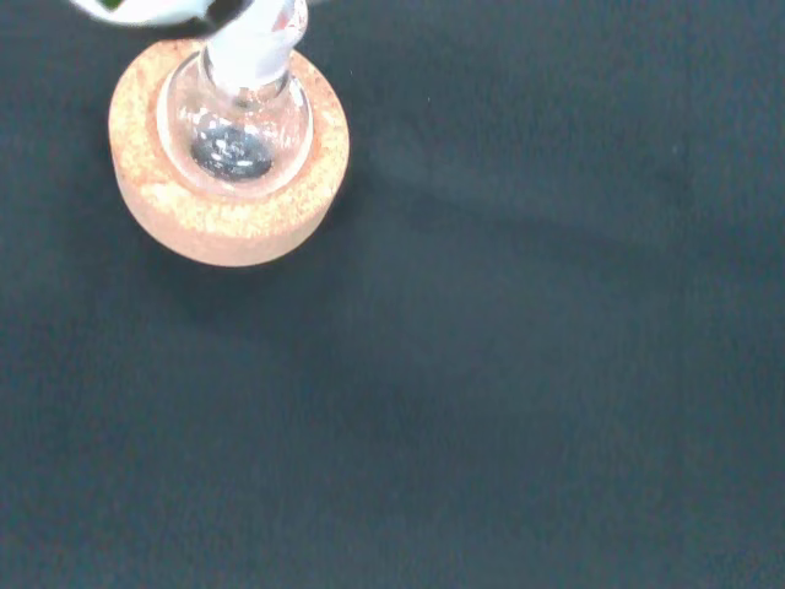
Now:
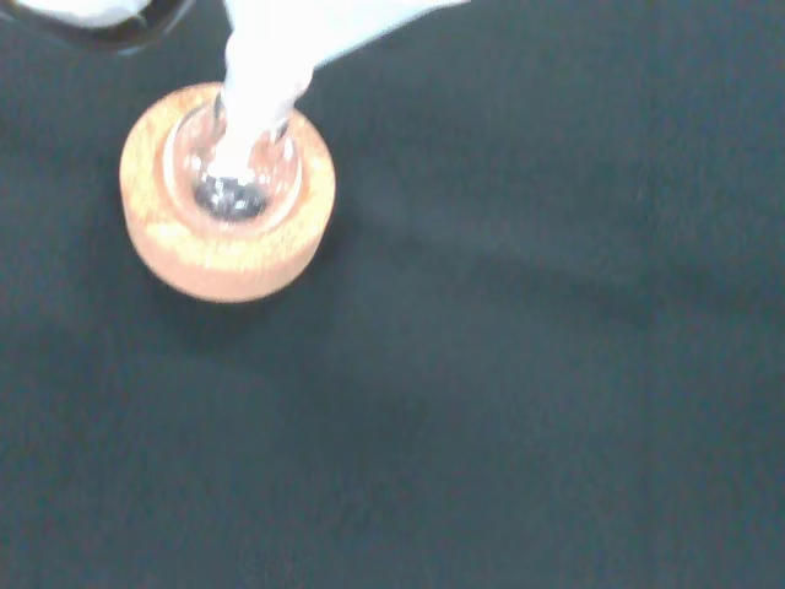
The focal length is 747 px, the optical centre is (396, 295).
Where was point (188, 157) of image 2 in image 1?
[184, 110]
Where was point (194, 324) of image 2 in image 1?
[195, 292]
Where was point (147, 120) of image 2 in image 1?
[138, 68]
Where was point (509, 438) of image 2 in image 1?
[532, 413]
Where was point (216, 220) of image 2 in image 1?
[218, 179]
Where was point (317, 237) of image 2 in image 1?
[329, 198]
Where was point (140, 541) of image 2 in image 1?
[141, 526]
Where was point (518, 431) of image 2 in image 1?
[541, 405]
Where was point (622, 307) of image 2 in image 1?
[653, 272]
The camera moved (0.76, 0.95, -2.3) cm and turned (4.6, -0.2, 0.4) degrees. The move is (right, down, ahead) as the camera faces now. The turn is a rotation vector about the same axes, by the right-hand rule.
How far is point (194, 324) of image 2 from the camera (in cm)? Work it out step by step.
Match in image 1: (195, 292)
Lens distortion: small
Corrected for the turn = (195, 292) rotated by (-4.6, 0.2, -0.4) degrees = (197, 353)
Parallax in y = 353 - 324 = 29 px
Pixels from centre = 353 - 295 = 58 px
Depth = (focal length × move down - pixels from centre × move ahead) / parallax = (747 × 0.95 - 58 × (-2.3)) / 29 = (709.65 - (-133.4)) / 29 = 843.05 / 29 = 29.1 cm
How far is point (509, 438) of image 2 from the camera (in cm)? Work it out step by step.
Match in image 1: (532, 413)
Lens distortion: small
Corrected for the turn = (532, 413) rotated by (-4.6, 0.2, -0.4) degrees = (538, 475)
Parallax in y = 475 - 438 = 37 px
Pixels from centre = 475 - 295 = 180 px
Depth = (focal length × move down - pixels from centre × move ahead) / parallax = (747 × 0.95 - 180 × (-2.3)) / 37 = (709.65 - (-414)) / 37 = 1123.65 / 37 = 30.4 cm
